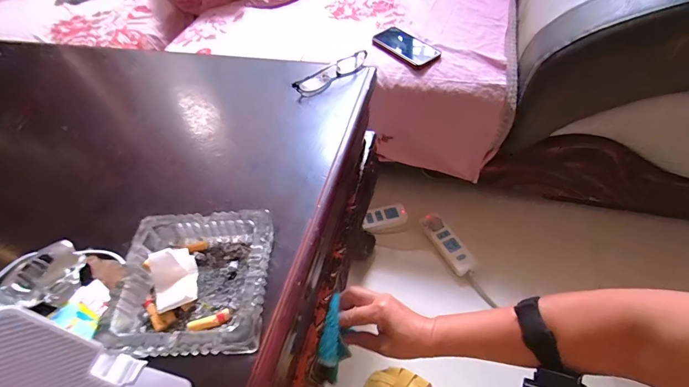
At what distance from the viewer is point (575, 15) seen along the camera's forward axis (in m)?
0.714

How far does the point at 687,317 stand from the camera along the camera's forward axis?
286 mm

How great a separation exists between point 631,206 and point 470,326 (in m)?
0.822

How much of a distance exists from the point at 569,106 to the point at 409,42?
0.377m

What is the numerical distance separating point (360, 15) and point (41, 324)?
0.987 meters

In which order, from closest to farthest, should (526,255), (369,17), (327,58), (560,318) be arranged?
1. (560,318)
2. (327,58)
3. (369,17)
4. (526,255)

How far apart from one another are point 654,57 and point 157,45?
1.278 metres

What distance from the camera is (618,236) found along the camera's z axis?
1003mm

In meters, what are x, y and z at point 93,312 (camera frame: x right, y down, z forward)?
(-0.219, 0.103, 0.310)

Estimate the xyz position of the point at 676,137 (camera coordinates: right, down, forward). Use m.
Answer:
(0.707, -0.119, 0.761)

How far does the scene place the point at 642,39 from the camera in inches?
25.07

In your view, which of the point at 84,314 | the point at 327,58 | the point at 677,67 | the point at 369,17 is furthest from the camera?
the point at 369,17

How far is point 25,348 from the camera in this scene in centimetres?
20.2

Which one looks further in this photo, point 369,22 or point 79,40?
point 79,40

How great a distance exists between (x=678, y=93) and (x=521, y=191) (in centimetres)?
37.8

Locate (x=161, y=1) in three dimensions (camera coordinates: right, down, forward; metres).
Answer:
(-0.624, -0.655, 1.219)

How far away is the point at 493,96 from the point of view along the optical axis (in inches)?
30.30

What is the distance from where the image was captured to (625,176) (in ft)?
2.851

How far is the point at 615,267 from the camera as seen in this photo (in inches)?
41.63

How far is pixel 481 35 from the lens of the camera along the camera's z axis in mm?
884

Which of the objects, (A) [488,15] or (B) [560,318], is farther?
(A) [488,15]

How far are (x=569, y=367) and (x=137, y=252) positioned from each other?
42.3cm

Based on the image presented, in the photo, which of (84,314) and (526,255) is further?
(526,255)
